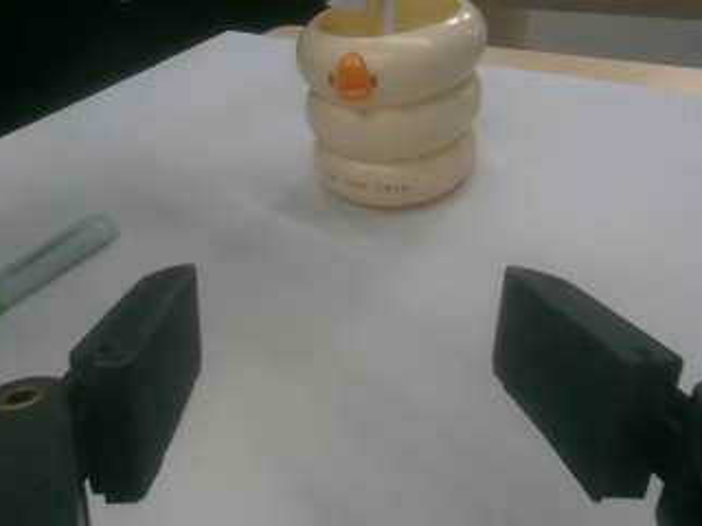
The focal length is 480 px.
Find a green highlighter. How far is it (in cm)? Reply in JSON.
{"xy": [16, 279], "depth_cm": 28.1}
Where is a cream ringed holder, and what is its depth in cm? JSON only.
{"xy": [391, 104], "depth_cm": 24.1}
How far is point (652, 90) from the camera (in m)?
0.35
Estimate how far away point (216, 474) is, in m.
0.18
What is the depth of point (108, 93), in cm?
52.2
